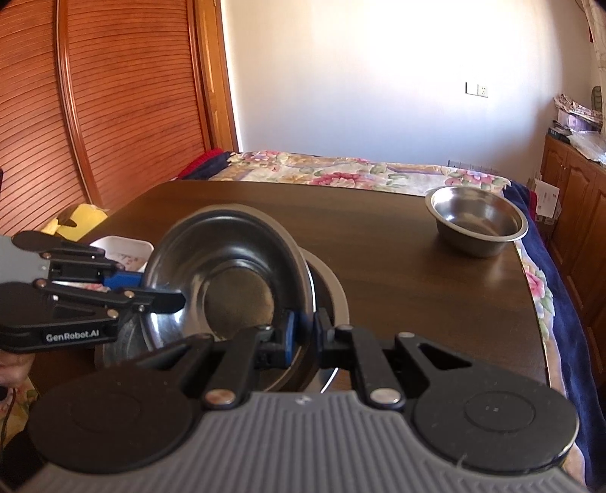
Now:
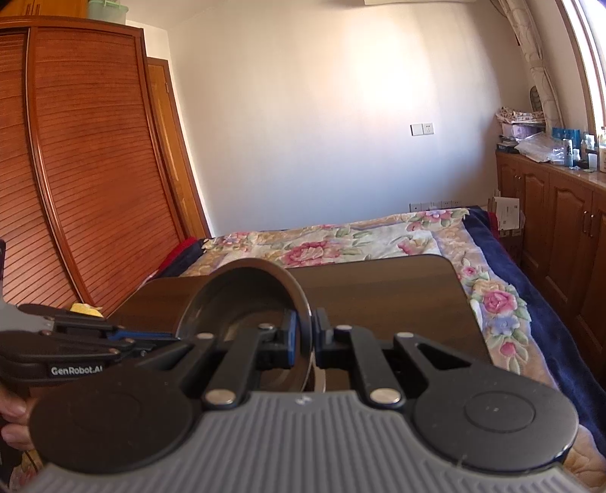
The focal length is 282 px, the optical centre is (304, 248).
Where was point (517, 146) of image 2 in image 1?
[570, 136]
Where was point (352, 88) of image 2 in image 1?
[412, 31]
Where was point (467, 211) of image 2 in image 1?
[509, 182]
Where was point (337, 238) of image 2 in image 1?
[371, 174]
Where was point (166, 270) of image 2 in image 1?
[185, 178]
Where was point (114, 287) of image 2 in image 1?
[127, 190]
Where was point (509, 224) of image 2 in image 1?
[544, 210]
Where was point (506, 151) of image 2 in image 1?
[557, 138]
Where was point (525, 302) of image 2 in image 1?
[551, 294]
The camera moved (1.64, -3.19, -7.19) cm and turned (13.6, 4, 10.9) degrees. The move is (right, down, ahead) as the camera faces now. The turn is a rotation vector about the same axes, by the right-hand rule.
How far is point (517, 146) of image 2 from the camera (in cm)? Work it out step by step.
In image 1: (570, 136)
Lens distortion: too large to triangulate
Depth by eye: about 132.3 cm
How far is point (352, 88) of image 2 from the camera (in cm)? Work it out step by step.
In image 1: (412, 31)
Lens distortion: too large to triangulate
Depth by eye: about 179.9 cm
